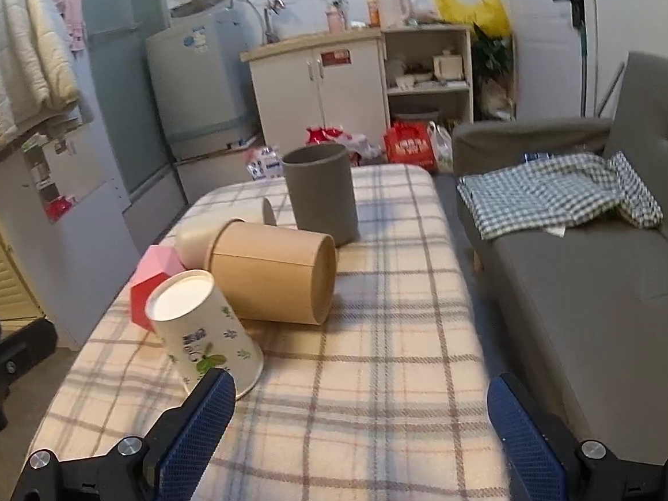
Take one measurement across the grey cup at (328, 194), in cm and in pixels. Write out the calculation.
Physical size ≈ 6.7 cm
Edges: (291, 201), (353, 190)
Size in the image = √((353 - 291)² + (201 - 190)²) = 63 px
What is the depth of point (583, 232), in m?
0.70
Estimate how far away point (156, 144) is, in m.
1.70
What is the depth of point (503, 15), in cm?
148.1
